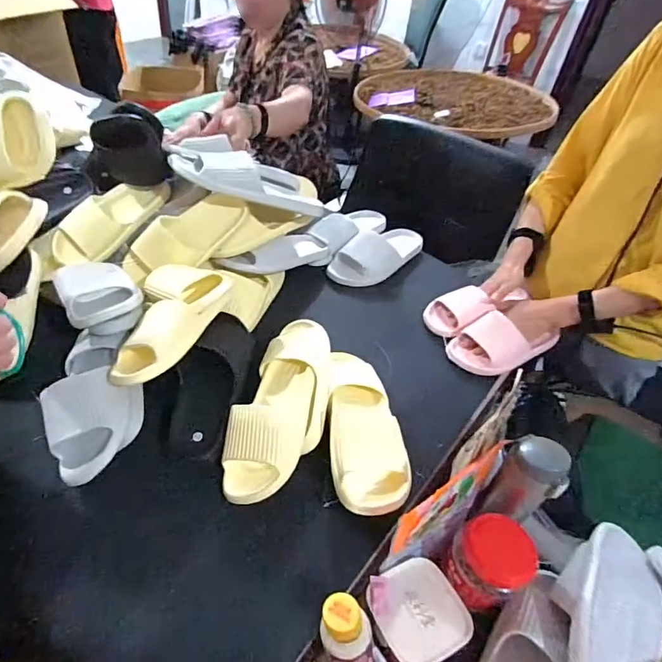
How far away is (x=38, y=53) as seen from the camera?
2091 mm

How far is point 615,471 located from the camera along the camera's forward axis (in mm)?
852

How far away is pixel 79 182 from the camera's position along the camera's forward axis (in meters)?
0.84

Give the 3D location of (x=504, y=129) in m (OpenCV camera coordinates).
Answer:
(0.837, -0.987, 2.317)

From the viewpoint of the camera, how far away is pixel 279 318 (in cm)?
89.4

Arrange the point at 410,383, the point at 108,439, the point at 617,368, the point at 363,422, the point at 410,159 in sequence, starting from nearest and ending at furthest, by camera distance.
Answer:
the point at 108,439 < the point at 363,422 < the point at 410,383 < the point at 617,368 < the point at 410,159

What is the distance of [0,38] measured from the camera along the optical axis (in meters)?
1.88

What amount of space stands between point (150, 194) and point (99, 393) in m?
0.43

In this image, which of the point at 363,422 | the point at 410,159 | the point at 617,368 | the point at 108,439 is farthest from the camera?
the point at 410,159

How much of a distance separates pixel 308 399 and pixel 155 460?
0.24 meters

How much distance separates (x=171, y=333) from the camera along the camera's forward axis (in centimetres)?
61.6

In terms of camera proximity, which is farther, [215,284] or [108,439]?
[215,284]

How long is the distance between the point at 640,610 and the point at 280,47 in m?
1.40

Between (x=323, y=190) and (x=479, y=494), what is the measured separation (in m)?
1.19

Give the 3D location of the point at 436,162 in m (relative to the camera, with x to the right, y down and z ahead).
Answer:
(0.285, -0.461, 1.281)

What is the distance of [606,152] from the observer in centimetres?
85.2

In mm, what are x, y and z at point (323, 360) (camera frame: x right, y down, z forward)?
(-15, 48, 730)

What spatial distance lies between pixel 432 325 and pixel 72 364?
65.4 cm

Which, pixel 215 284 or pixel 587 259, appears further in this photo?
pixel 587 259

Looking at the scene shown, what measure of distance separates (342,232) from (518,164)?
50.9cm

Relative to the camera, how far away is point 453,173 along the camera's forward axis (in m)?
1.26

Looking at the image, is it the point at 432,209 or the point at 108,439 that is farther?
the point at 432,209

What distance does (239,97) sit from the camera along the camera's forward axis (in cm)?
145.2
